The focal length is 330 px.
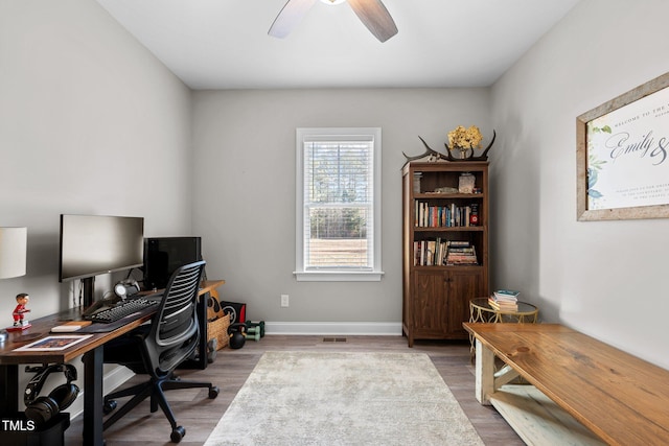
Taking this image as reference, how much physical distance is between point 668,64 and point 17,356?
3.22 meters

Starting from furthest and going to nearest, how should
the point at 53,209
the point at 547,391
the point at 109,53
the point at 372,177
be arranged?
the point at 372,177 → the point at 109,53 → the point at 53,209 → the point at 547,391

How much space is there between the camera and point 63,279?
70.9 inches

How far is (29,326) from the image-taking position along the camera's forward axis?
1625 millimetres

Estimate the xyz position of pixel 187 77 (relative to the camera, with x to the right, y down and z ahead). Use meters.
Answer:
(-1.51, -1.50, 3.37)

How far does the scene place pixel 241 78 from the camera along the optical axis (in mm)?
3369

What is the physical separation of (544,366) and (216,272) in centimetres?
310

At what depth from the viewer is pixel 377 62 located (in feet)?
9.91

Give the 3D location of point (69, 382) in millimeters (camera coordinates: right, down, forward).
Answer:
(-1307, 789, 1613)

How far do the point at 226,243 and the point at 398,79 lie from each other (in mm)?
2549

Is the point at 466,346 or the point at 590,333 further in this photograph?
the point at 466,346

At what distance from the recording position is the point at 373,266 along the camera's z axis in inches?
142

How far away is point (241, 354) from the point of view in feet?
10.0

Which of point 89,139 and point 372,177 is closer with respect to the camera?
point 89,139

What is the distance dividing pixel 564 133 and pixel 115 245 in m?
3.27

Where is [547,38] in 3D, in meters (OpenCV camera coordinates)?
(1.68, -1.46, 2.58)

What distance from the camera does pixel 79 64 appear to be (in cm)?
210

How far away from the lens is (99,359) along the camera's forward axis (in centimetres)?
157

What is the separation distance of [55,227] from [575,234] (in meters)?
3.33

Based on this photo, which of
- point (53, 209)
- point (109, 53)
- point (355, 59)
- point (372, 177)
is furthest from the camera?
point (372, 177)

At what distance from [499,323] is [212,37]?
10.3ft

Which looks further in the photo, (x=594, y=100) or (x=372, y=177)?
(x=372, y=177)

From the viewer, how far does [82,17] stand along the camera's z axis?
2123 mm
